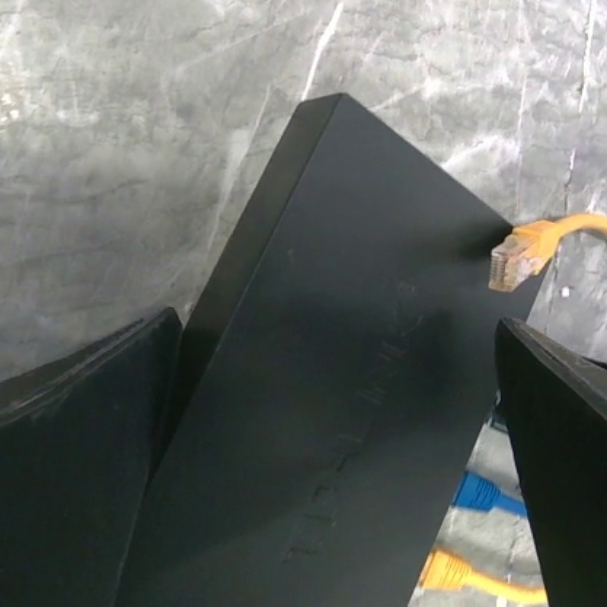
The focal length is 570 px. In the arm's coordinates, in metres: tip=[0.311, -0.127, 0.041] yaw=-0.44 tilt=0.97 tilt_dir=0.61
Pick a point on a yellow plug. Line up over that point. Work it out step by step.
Yellow plug: at (446, 571)
Going straight down, the gripper lands at: (336, 329)
Gap right in the picture ≈ 0.058 m
Gap up in the picture ≈ -0.097 m
Picture right, in the arm's axes = (cos(yaw), sin(yaw)) = (cos(-0.44), sin(-0.44)) = (0.905, -0.426)
Picture up, in the arm's axes = (-sin(yaw), cos(yaw)) = (0.426, 0.905)
Move = gap right * picture right + gap up * picture up = 0.058 * (0.905, -0.426) + (-0.097) * (0.426, 0.905) = (0.011, -0.112) m
New position = tip + move = (0.311, -0.127) + (0.011, -0.112) = (0.322, -0.239) m
Distance to move = sqrt(0.011^2 + (-0.112)^2) = 0.113 m
Lined up before moving (within 0.02 m)? 0.113 >= 0.02, so no
